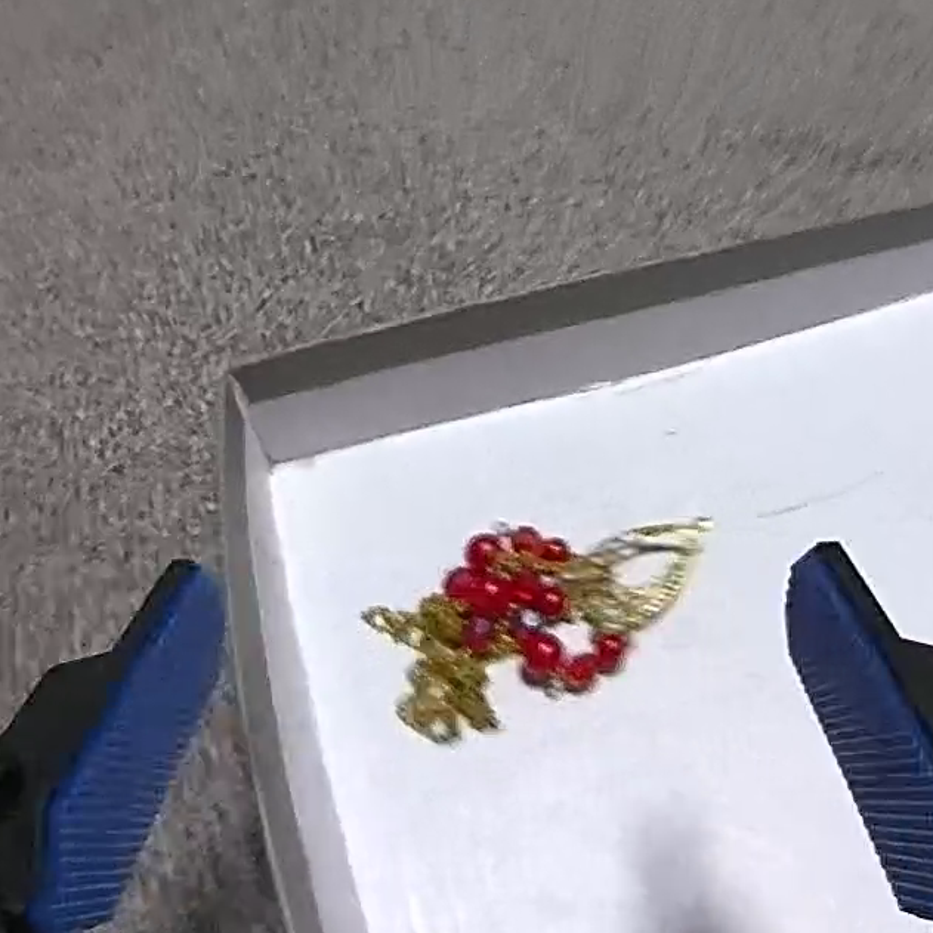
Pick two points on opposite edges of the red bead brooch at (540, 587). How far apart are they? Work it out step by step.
Physical span ≈ 4.0 cm
Edge pixels: (517, 528), (582, 692)
Apparent span = √((582 - 517)² + (692 - 528)²) = 176 px
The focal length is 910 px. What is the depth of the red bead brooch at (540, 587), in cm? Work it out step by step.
Depth = focal length · physical span / apparent span = 910 · 4.0 / 176 = 20.7 cm
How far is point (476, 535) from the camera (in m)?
0.200
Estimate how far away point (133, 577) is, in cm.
20.2
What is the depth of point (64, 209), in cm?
29.9
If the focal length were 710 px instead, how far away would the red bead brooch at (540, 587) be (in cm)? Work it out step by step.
Depth = focal length · physical span / apparent span = 710 · 4.0 / 176 = 16.1 cm
